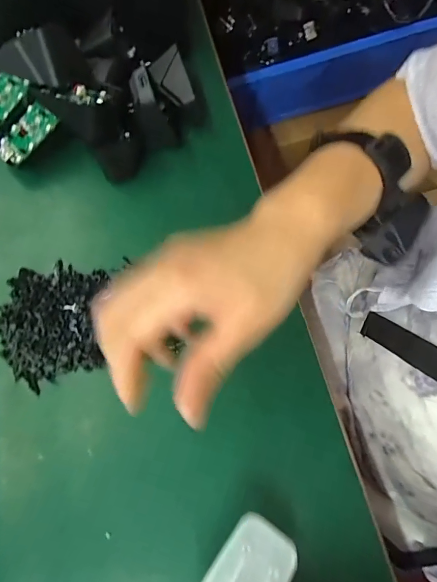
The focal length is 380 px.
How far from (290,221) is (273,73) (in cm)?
50.8

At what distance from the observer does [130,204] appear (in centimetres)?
35.2

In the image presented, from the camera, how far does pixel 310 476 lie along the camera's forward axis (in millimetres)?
356

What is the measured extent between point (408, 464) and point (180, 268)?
0.908 ft

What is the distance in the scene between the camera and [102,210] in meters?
0.346

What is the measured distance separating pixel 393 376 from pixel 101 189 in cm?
30.6

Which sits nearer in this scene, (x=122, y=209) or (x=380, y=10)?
(x=122, y=209)

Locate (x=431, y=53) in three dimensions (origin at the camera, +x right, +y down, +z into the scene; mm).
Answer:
(151, -169, 256)

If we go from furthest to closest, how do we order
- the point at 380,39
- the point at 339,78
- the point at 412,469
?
the point at 339,78 → the point at 380,39 → the point at 412,469

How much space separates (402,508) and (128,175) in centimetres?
39.2

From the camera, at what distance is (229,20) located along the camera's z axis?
2.048 ft

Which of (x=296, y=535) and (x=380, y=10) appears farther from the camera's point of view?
(x=380, y=10)

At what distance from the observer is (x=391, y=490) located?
36.1 centimetres

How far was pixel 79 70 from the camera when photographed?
11.74 inches

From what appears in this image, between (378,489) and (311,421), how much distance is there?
0.085m

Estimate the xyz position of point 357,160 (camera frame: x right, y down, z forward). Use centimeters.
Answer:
(8.9, -8.5, 23.8)

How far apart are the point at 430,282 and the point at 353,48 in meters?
0.539

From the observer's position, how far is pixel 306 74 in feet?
2.056

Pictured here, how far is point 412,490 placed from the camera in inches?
13.29

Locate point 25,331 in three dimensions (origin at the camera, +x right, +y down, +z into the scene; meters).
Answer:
(-0.148, 0.030, 0.295)

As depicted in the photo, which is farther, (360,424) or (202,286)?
(360,424)

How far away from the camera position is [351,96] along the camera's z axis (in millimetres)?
721

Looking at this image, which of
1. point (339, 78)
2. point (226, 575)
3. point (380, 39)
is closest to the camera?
point (226, 575)
